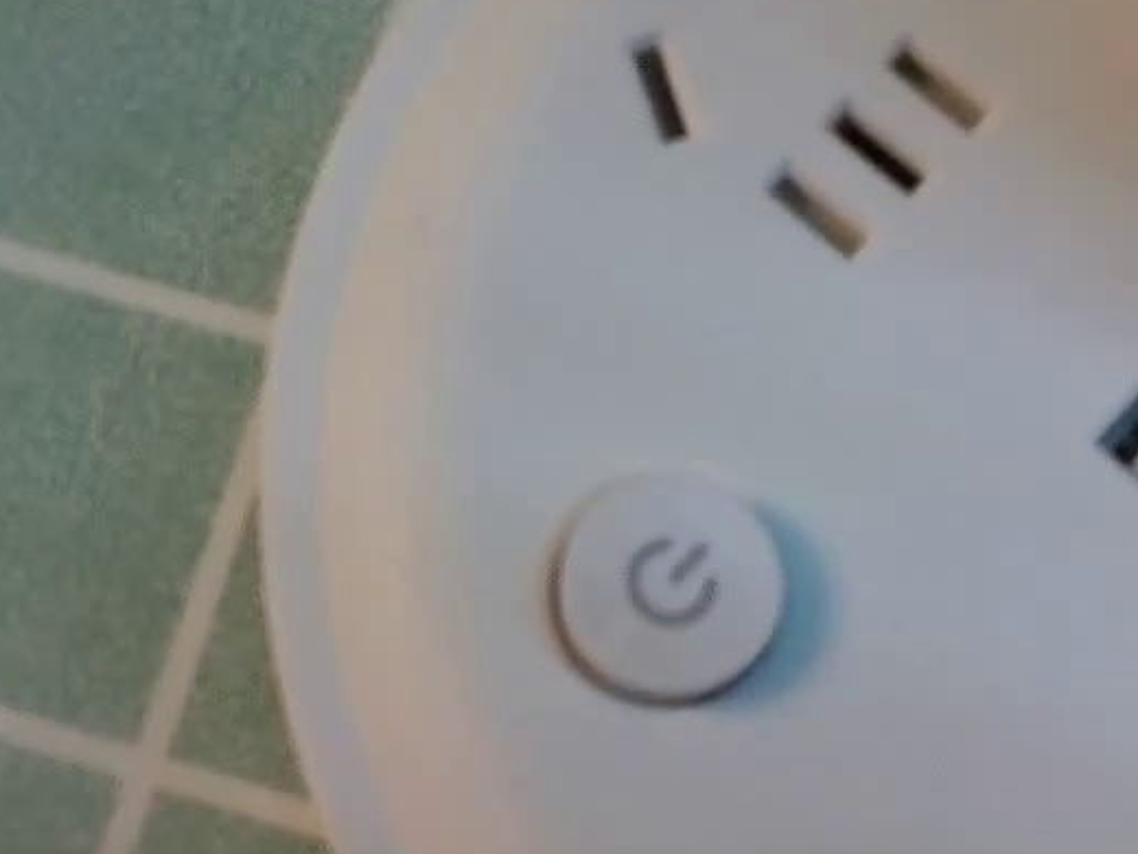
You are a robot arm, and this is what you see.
For my lab report, what is the width of the round power button located at x=668, y=559?
1: 1.5 cm
2: 6.5 cm
3: 3.2 cm
4: 13.5 cm
1

